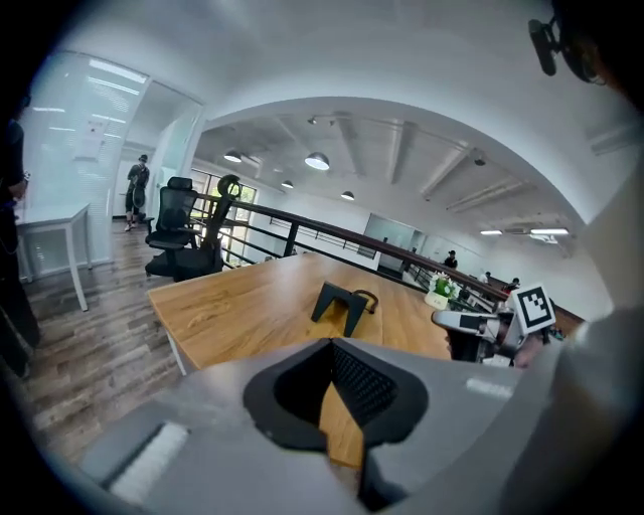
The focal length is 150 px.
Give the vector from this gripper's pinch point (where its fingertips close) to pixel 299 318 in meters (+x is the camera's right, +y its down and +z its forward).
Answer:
(-0.078, 0.101, 0.278)

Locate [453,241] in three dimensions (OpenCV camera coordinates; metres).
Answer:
(5.155, -0.770, 5.072)

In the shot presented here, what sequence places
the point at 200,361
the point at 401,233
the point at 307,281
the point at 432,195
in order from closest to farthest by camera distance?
1. the point at 200,361
2. the point at 307,281
3. the point at 432,195
4. the point at 401,233

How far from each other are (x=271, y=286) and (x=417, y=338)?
0.52 m

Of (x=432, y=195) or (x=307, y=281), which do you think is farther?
(x=432, y=195)

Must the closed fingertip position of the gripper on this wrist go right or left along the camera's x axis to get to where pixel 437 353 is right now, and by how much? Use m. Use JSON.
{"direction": "right", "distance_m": 0.333}

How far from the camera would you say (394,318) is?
523mm

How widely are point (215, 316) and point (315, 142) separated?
5301 millimetres

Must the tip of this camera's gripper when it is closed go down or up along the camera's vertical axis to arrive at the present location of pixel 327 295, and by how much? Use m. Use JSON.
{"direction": "down", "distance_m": 0.034}

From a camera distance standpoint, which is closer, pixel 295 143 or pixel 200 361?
pixel 200 361

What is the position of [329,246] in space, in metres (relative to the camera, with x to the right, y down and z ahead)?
(0.166, -0.608, 6.586)

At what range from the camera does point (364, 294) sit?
64.3 cm

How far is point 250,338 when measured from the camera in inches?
10.76

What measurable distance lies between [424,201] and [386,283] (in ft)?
19.21

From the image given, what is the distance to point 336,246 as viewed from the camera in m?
6.56

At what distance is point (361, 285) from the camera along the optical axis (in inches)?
30.49

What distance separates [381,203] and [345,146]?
107.17 inches

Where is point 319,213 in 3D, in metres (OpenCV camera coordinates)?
(-0.270, -2.041, 6.384)

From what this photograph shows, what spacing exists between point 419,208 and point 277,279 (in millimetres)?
6387

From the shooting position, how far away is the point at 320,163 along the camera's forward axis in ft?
9.06

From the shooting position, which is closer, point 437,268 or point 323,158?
point 437,268

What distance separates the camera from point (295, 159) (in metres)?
5.18

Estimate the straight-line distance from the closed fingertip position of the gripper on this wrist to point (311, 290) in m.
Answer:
0.46

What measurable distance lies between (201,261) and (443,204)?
22.975ft

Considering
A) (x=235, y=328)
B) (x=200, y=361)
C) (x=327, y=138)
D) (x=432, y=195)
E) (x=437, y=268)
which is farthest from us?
(x=432, y=195)

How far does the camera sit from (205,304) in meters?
0.31

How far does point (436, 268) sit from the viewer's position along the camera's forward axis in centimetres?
95.3
